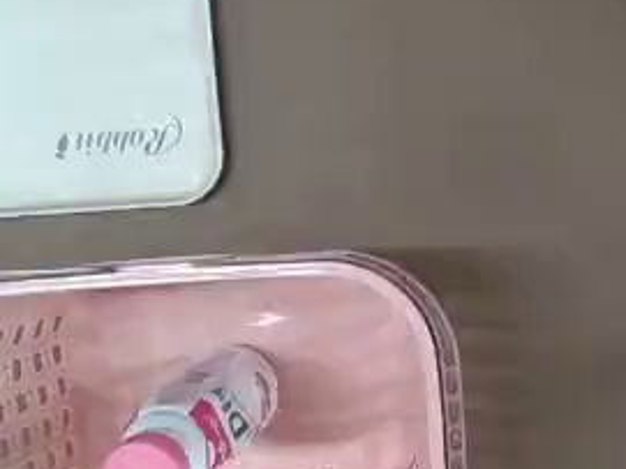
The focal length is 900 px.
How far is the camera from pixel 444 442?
446 mm

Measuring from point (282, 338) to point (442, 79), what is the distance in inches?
8.24

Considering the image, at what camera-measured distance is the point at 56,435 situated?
625 millimetres

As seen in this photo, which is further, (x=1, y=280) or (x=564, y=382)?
(x=564, y=382)

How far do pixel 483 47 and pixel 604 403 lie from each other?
260 millimetres

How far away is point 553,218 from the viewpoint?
0.604m

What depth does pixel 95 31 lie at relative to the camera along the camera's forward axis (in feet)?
2.095

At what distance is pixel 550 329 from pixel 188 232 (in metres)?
0.260

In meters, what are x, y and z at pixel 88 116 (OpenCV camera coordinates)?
(-0.149, -0.078, 0.644)

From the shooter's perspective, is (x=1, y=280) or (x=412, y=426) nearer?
(x=1, y=280)

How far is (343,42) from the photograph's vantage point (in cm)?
61.8

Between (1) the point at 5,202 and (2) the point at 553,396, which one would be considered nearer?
(2) the point at 553,396

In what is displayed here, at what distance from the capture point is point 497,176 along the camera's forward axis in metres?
0.608

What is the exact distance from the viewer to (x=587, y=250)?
0.601m

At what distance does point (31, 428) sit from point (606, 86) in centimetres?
43.9

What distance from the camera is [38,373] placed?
0.610 meters

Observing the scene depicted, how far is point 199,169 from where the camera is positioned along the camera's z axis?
0.634m

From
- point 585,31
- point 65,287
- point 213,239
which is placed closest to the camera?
point 65,287

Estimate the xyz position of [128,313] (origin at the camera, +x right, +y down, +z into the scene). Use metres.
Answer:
(-0.126, 0.056, 0.644)

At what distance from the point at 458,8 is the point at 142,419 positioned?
0.336 meters

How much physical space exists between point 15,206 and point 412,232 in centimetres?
27.4

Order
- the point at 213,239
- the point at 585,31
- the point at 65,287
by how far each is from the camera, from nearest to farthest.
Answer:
1. the point at 65,287
2. the point at 585,31
3. the point at 213,239

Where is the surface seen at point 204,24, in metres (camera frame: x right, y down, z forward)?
(-0.070, -0.139, 0.627)
